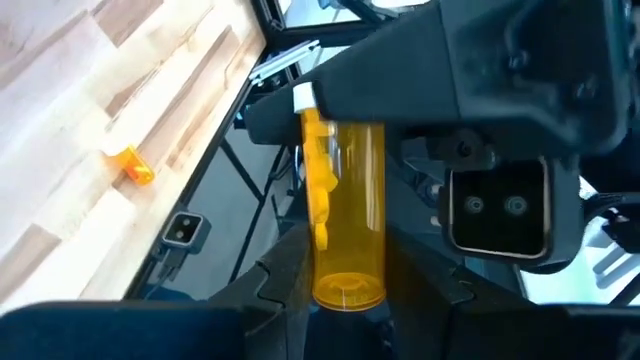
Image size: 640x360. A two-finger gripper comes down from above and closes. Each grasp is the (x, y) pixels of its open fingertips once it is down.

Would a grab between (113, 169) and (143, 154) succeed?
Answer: Yes

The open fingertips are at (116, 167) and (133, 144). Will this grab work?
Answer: Yes

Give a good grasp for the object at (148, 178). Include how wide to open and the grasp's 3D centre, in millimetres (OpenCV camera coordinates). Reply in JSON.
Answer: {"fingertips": [[113, 138], [146, 187]], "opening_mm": 70, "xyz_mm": [-219, -21, 368]}

